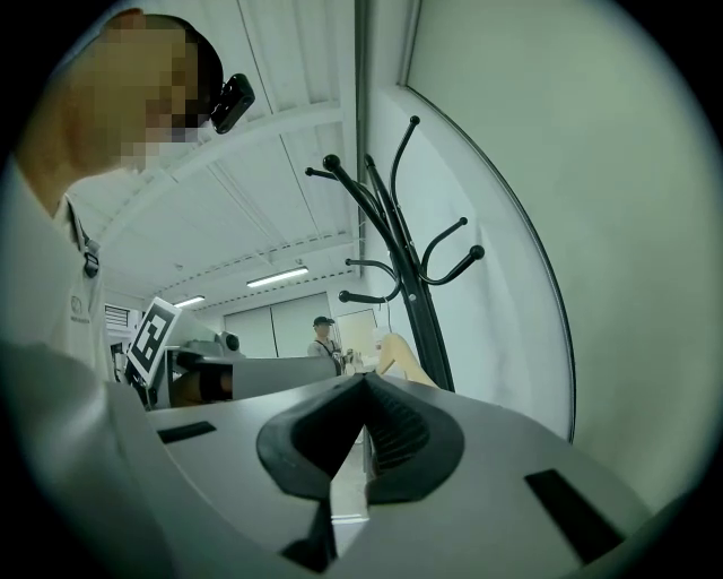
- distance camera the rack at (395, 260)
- approx. 0.31 meters
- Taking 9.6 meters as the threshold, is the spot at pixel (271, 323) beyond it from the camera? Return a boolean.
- false
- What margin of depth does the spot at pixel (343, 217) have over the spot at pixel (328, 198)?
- approx. 0.43 meters
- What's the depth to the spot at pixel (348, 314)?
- approx. 3.77 meters
